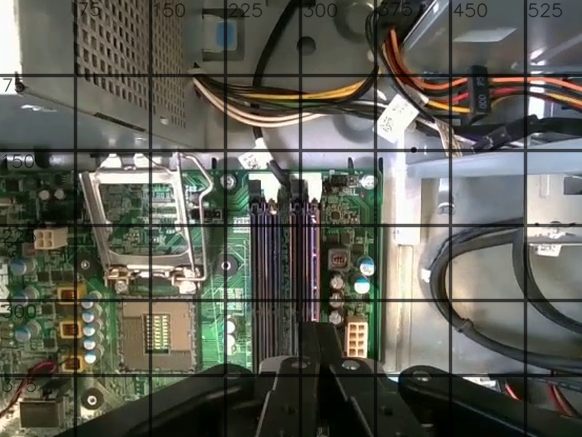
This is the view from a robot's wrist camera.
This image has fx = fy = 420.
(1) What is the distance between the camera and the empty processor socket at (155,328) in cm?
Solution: 22
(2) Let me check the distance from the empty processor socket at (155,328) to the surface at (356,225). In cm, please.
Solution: 12
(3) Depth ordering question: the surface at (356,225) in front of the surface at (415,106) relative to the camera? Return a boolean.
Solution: False
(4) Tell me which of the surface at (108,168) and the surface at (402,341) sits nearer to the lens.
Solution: surface at (108,168)
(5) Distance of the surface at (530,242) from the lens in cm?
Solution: 17
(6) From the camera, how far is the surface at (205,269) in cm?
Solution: 21
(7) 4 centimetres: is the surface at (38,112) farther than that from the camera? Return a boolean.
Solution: True
